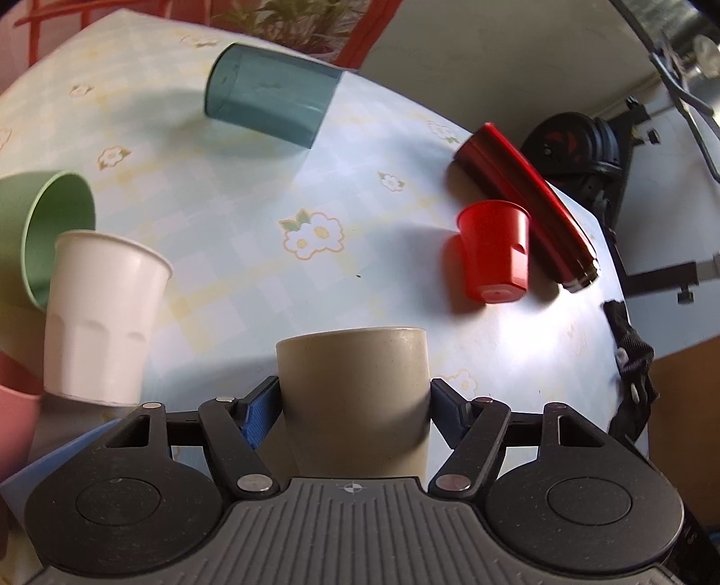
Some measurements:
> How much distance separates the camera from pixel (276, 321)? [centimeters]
18.9 centimeters
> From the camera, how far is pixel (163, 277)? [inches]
5.2 inches
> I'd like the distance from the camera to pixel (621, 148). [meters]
0.741 meters
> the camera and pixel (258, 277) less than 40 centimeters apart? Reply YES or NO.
YES
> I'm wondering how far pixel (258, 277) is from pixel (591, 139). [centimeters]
123.2 centimeters
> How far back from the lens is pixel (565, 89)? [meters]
0.976 meters
